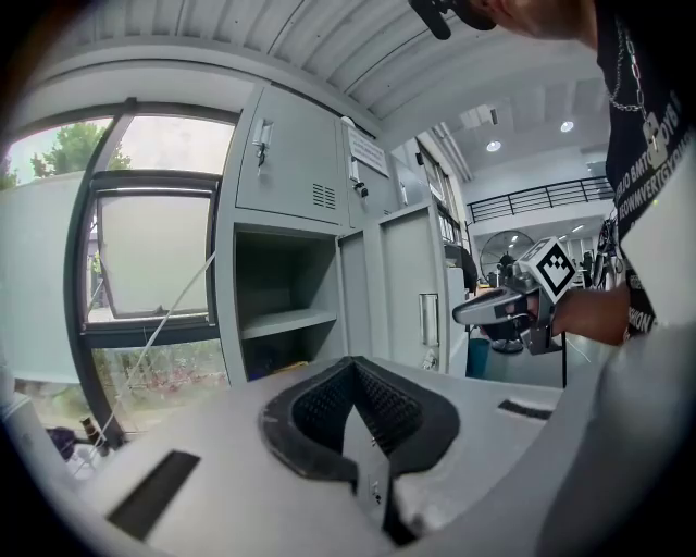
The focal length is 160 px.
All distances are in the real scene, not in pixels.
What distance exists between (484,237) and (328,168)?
23.061ft

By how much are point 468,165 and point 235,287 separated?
25.489 feet

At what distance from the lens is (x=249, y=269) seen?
635mm

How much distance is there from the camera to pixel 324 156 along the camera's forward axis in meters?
0.415

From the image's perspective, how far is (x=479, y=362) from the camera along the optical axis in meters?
1.211

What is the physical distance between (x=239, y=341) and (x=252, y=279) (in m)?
0.453

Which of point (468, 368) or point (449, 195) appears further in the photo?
point (449, 195)

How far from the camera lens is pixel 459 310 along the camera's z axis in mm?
217

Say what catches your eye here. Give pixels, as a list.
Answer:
- door [409,293]

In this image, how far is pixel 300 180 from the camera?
0.363m

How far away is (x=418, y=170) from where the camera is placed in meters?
2.084

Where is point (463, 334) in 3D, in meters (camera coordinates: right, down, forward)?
(0.856, 0.429, 1.051)

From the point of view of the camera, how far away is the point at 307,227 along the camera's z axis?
0.368 m

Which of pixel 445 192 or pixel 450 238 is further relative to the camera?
pixel 445 192

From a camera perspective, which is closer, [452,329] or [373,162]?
[373,162]

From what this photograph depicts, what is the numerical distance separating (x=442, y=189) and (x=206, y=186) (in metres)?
5.386

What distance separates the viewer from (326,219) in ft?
1.335

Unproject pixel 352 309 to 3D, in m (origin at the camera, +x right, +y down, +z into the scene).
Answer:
(0.009, 0.084, 0.422)
